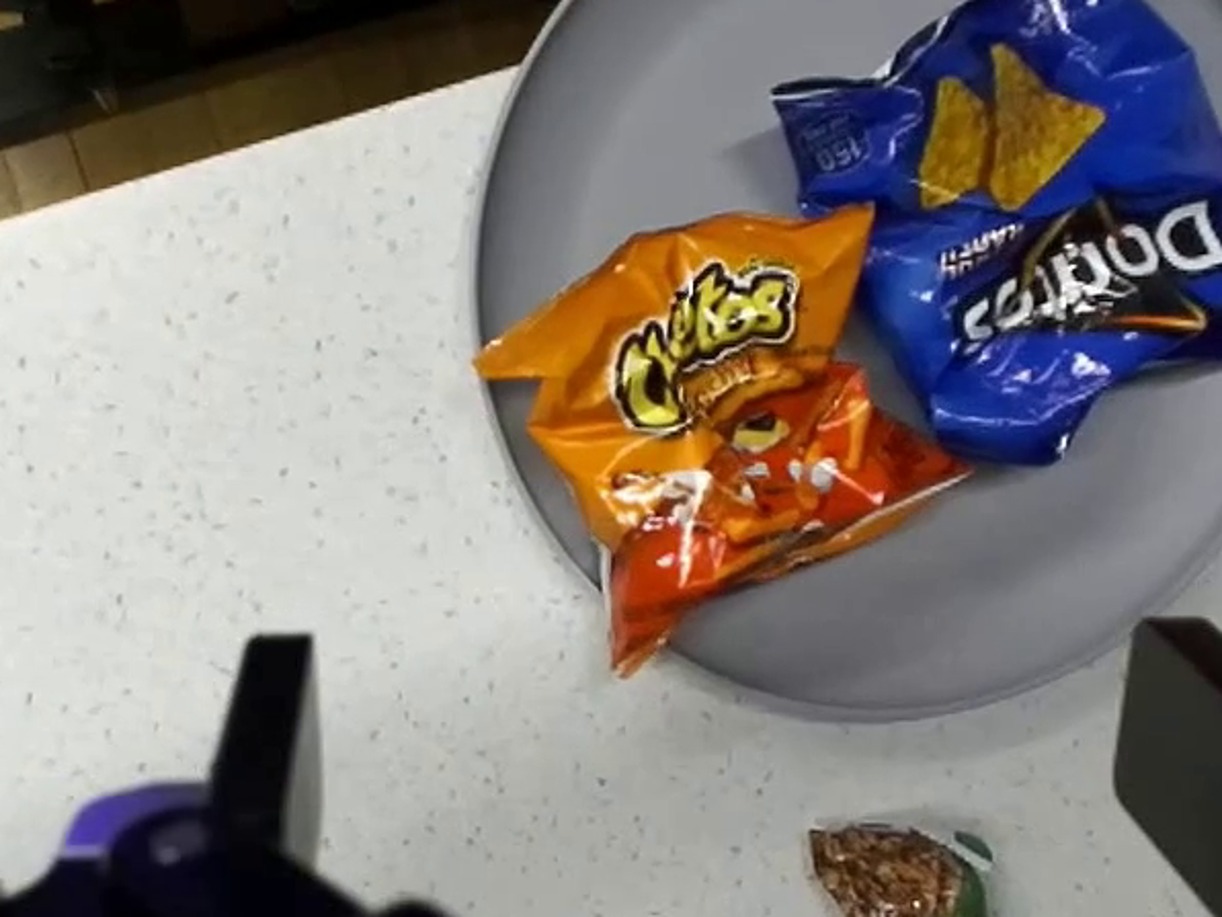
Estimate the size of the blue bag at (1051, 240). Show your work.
Actual span ≈ 11.4 cm
Edge pixels: (941, 19), (1120, 379)
Span in the image = √((1120 - 941)² + (379 - 19)²) = 402 px
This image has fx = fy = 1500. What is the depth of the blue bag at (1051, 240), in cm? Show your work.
Distance = focal length × actual span / span in the image = 1500 × 11.4 / 402 = 42.5 cm
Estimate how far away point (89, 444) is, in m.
0.444
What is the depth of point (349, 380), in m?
0.451
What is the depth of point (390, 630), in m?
0.461
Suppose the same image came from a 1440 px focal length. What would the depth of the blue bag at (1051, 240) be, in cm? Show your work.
Distance = focal length × actual span / span in the image = 1440 × 11.4 / 402 = 40.8 cm
